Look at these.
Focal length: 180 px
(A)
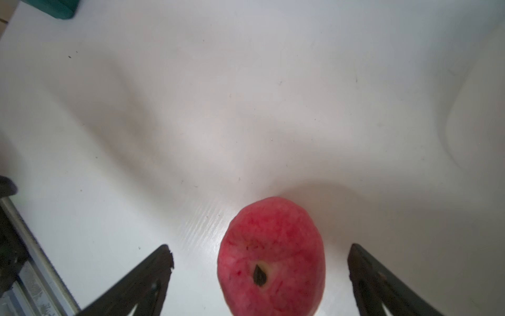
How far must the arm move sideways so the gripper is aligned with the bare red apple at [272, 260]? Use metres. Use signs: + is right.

+0.008

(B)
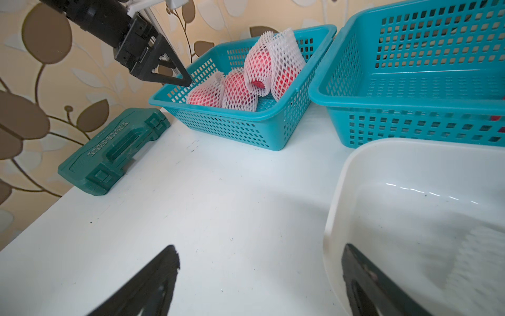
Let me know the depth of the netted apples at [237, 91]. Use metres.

0.380

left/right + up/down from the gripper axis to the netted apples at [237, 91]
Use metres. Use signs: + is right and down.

-0.043, -0.032

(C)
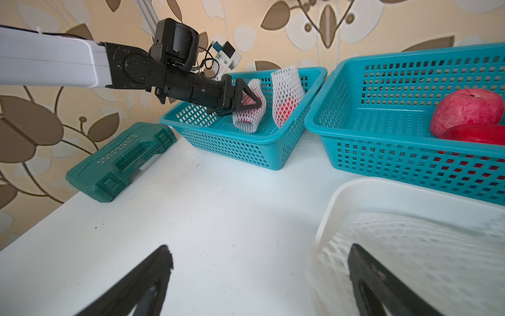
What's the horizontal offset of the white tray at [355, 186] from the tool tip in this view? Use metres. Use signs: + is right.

+0.128

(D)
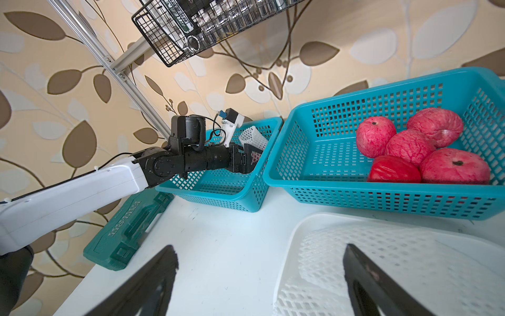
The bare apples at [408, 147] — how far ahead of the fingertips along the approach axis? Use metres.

0.210

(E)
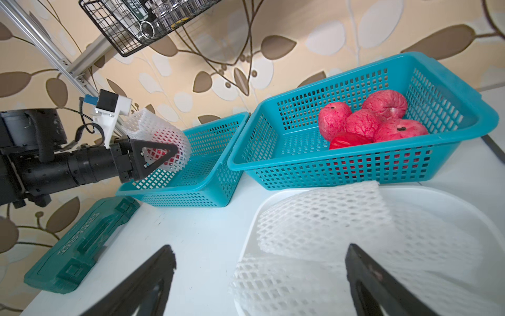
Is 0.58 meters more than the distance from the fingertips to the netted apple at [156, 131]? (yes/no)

Yes

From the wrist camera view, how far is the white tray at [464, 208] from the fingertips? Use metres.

0.212

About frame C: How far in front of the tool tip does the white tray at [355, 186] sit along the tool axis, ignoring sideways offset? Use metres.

0.128

